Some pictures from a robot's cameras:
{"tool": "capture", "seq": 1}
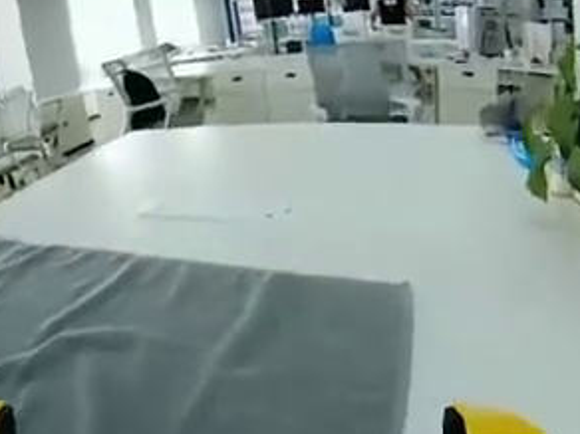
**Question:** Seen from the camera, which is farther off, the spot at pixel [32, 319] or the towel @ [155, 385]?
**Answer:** the spot at pixel [32, 319]

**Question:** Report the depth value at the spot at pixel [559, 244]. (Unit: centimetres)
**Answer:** about 49.7cm

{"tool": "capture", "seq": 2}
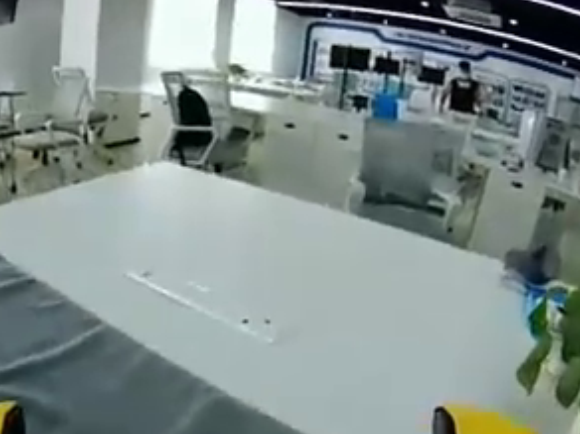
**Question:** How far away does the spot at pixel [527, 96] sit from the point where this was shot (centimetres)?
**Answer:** about 562.7cm

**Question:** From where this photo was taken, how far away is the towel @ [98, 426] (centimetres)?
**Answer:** about 36.3cm

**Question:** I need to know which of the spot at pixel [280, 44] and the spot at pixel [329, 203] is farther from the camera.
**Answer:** the spot at pixel [280, 44]

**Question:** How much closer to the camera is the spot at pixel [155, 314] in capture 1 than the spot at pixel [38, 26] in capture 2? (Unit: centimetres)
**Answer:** 364.0cm

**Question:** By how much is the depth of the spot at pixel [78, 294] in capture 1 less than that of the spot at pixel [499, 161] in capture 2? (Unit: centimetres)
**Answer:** 215.3cm

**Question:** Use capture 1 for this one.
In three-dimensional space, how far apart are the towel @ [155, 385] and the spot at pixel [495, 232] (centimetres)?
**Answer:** about 47.5cm

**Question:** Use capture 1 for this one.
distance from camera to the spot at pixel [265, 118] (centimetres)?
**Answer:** about 292.3cm

